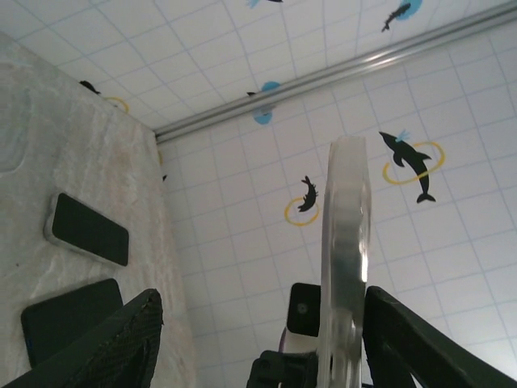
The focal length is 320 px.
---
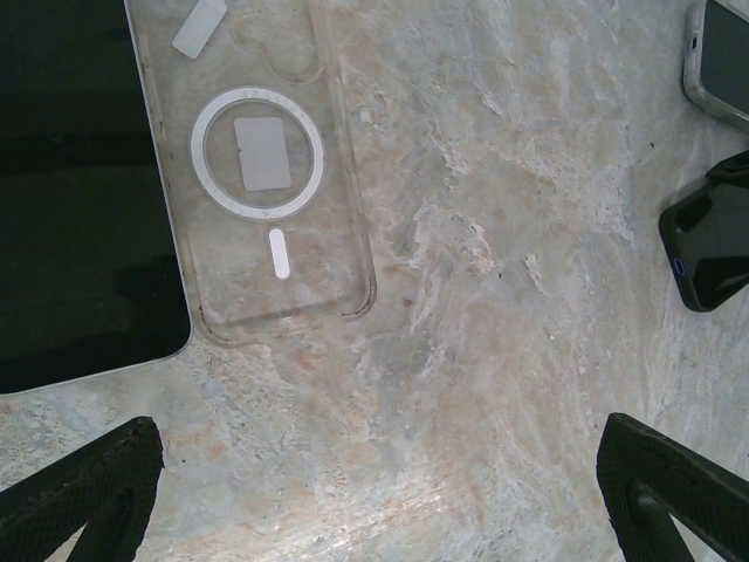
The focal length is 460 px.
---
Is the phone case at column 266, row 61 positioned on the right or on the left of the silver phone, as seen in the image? Left.
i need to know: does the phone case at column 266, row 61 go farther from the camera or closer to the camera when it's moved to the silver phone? Farther.
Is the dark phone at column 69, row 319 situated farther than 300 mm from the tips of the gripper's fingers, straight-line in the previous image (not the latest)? Yep.
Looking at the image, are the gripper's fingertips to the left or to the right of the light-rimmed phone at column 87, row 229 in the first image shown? Right.
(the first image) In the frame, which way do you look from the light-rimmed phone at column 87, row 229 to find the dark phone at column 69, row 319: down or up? Down.
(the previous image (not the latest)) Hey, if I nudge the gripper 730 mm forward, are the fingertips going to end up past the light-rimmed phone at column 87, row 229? Yep.
